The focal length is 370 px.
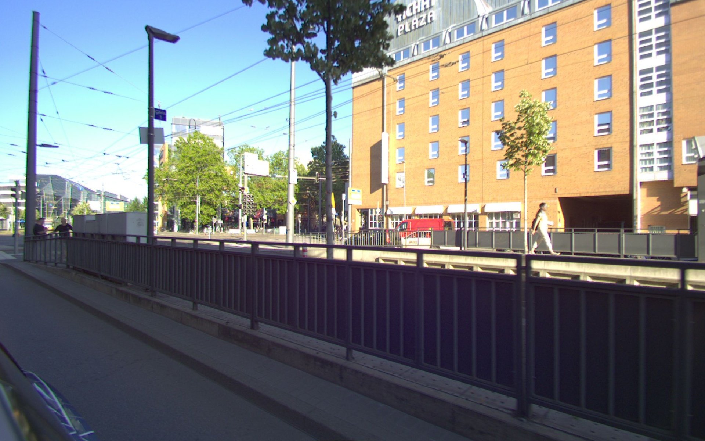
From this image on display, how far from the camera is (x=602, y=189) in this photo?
94.3 ft

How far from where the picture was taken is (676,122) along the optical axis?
25.9m

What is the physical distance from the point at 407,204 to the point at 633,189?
20.1 metres

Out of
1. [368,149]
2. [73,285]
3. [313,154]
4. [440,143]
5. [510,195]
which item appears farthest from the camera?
[313,154]

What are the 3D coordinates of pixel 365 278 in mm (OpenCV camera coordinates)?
(523, 1600, 10298)

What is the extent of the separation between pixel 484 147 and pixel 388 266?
85.1ft

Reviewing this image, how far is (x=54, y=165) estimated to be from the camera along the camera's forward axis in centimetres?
2543

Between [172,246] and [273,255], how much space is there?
1362 cm

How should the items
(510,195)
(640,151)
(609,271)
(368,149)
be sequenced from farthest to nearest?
(368,149) > (510,195) > (640,151) > (609,271)

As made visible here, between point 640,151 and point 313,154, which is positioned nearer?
point 640,151

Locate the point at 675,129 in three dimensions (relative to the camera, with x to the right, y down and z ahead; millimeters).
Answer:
(23167, -6130, 25845)

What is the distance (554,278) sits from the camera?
1033cm

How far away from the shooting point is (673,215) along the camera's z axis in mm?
26337

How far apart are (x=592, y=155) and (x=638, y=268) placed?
79.9 ft

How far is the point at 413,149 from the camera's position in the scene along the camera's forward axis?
134 feet

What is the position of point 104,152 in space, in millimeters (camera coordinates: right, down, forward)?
(-16408, -4363, 24730)

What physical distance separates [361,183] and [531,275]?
35958 millimetres

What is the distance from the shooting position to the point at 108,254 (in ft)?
24.4

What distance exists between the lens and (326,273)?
37.2 feet

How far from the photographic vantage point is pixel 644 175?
27075 millimetres

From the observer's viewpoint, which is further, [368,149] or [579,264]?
[368,149]

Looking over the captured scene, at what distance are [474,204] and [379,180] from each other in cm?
1244

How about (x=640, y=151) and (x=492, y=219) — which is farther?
(x=492, y=219)
